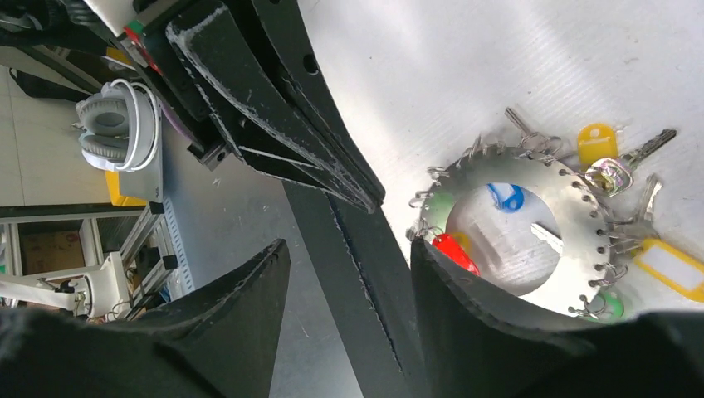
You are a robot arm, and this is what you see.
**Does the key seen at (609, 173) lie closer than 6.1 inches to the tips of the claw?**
No

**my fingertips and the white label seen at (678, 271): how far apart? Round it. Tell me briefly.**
8 inches, roughly.

